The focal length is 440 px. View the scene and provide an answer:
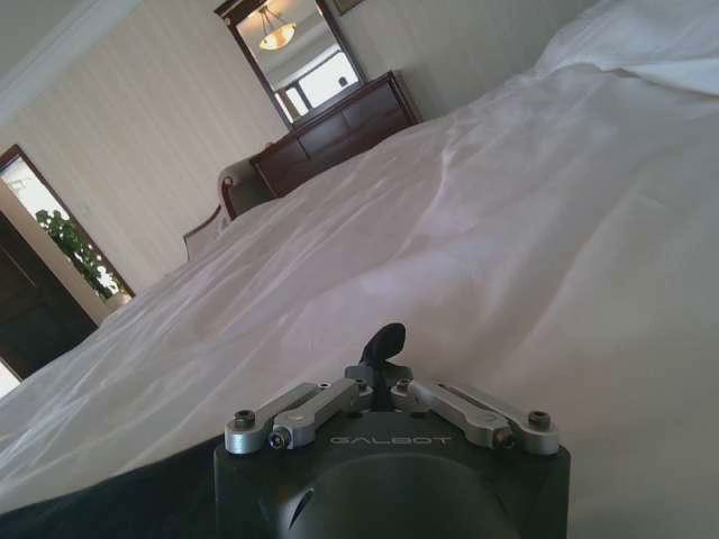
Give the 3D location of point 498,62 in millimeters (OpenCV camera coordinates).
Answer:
(960, -1412, 2921)

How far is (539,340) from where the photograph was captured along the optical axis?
194mm

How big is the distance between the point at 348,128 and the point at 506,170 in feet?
8.41

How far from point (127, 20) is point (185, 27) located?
456 millimetres

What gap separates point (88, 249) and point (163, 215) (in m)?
1.03

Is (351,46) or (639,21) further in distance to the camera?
(351,46)

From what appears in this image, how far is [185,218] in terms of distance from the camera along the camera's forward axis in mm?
3785

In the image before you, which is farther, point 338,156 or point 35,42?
point 35,42

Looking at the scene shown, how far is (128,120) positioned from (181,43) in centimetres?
77.8

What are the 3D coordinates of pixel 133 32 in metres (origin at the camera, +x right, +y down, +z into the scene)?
(-1.640, -1.789, 3.226)

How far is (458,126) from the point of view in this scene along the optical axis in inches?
37.10

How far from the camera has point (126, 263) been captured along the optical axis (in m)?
4.06

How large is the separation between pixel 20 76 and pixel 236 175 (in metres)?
2.11

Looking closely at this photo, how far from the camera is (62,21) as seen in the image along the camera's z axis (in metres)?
3.16

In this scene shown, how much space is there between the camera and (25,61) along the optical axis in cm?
333.7

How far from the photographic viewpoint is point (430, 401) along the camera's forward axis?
14.8 cm

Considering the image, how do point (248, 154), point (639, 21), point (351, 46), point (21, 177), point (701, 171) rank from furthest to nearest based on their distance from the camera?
point (21, 177) > point (248, 154) > point (351, 46) > point (639, 21) > point (701, 171)

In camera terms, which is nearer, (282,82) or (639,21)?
(639,21)

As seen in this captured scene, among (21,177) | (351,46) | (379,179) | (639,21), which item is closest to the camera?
(639,21)

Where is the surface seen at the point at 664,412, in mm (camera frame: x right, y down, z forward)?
(96, 43, 135)

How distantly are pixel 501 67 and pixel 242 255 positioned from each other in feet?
9.18

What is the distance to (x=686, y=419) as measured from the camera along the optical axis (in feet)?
0.42

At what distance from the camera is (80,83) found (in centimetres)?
345.1
